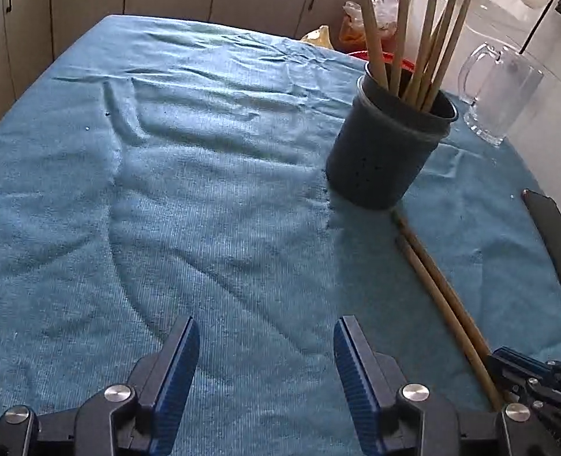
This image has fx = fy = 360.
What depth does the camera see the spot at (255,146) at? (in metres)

0.305 metres

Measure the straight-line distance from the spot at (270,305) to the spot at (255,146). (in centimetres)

15.1 centimetres

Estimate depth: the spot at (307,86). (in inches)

16.3 inches

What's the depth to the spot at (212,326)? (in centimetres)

19.3 centimetres

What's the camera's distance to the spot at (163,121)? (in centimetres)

29.6 centimetres

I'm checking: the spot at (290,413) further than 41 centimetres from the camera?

nope

